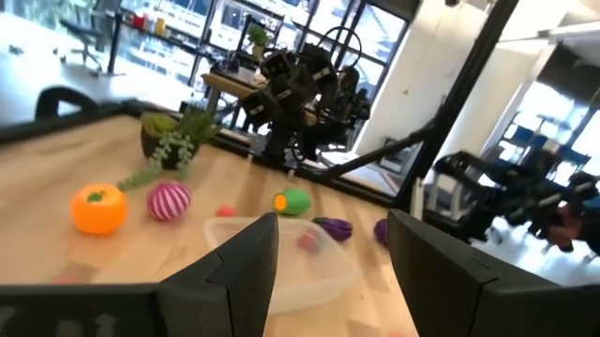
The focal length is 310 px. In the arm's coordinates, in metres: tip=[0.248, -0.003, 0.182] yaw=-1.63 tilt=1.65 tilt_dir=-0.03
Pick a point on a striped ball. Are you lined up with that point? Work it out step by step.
Striped ball: at (170, 197)
Where the gripper would land if lowered straight down: below the image
Gap right in the image ~ -0.134 m
Gap up in the image ~ 0.261 m
Image right, in the arm's axes = (cos(yaw), sin(yaw)) = (cos(-1.63), sin(-1.63)) = (-0.059, -0.998)
Image up, in the arm's axes = (-sin(yaw), cos(yaw)) = (0.998, -0.059)
Move = gap right * image right + gap up * image up = -0.134 * (-0.059, -0.998) + 0.261 * (0.998, -0.059) = (0.268, 0.118) m
New position = tip + move = (0.248, -0.003) + (0.268, 0.118) = (0.516, 0.115) m
Distance to move = sqrt(0.268**2 + 0.118**2) = 0.293 m
Lined up (within 0.02 m)? 0.293 >= 0.02, so no
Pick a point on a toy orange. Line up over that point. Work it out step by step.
Toy orange: at (98, 202)
Where the gripper would land if lowered straight down: below the image
Gap right in the image ~ -0.182 m
Gap up in the image ~ 0.193 m
Image right, in the arm's axes = (cos(yaw), sin(yaw)) = (cos(-1.63), sin(-1.63)) = (-0.059, -0.998)
Image up, in the arm's axes = (-sin(yaw), cos(yaw)) = (0.998, -0.059)
Move = gap right * image right + gap up * image up = -0.182 * (-0.059, -0.998) + 0.193 * (0.998, -0.059) = (0.203, 0.170) m
New position = tip + move = (0.248, -0.003) + (0.203, 0.170) = (0.451, 0.167) m
Distance to move = sqrt(0.203**2 + 0.170**2) = 0.265 m
Lined up to begin with (within 0.02 m)? 0.265 >= 0.02, so no
